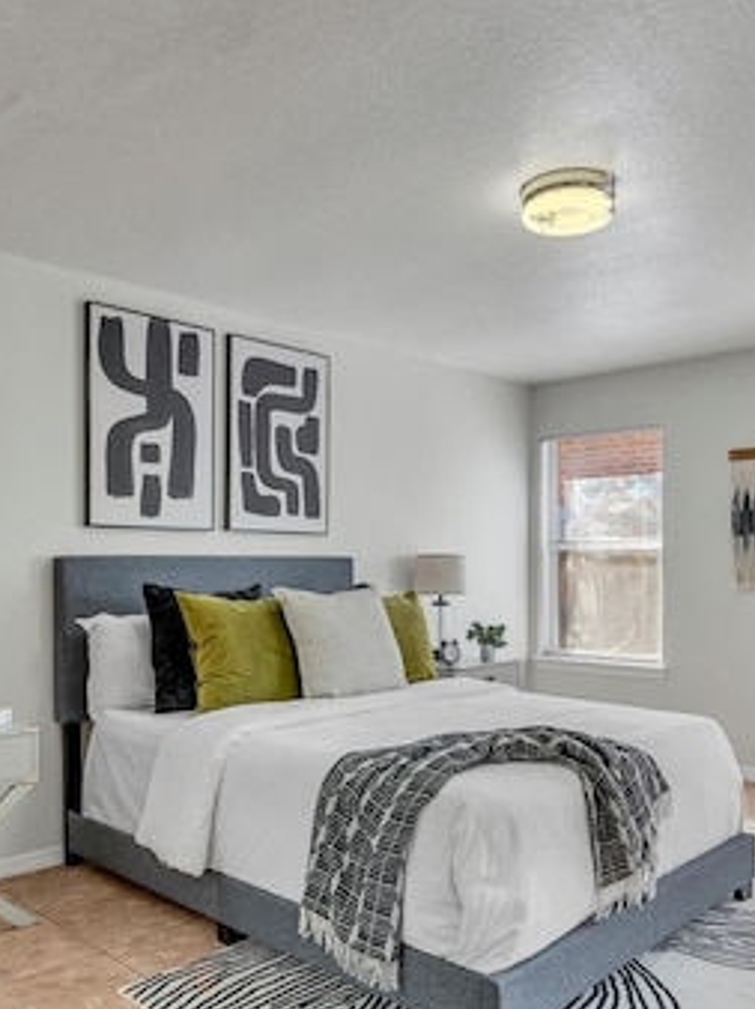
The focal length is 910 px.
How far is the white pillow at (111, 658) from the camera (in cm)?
361.9
